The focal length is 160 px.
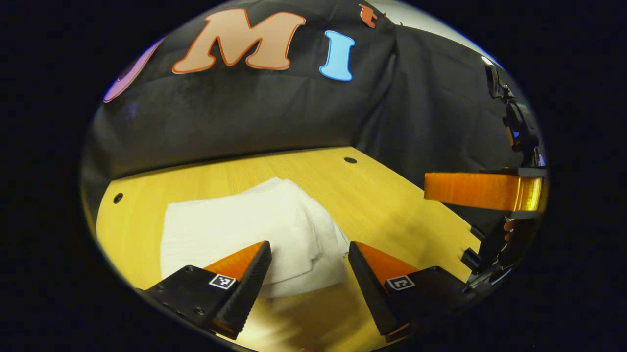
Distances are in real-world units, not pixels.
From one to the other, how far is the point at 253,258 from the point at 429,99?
3.084 ft

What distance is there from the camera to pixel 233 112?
0.354 metres

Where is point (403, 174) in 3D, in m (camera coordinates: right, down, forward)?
(0.526, -0.033, 0.799)

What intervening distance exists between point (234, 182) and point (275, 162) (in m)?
0.170

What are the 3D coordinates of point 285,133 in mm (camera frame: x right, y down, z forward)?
(-92, -174, 498)

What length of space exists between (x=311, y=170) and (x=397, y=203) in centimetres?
28.4

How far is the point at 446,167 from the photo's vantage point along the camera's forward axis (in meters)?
0.588

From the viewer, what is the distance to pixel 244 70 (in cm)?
28.5

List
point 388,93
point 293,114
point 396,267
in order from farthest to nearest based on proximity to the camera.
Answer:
1. point 388,93
2. point 293,114
3. point 396,267

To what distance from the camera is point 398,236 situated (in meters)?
0.284

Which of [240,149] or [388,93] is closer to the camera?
[240,149]

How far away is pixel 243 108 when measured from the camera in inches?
14.25

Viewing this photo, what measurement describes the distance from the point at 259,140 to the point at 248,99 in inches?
6.18

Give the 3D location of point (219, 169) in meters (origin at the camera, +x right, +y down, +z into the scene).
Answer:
(-0.279, -0.032, 0.408)

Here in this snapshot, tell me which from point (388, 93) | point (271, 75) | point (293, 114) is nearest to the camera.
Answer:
point (271, 75)

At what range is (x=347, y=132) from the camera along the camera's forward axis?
2.179 ft

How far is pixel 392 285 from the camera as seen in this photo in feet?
0.209

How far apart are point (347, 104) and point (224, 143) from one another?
1.610 feet

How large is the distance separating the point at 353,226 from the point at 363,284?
0.710 ft

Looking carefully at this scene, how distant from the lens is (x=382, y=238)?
27.9 cm

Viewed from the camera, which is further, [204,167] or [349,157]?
[349,157]

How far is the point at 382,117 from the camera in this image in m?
0.760
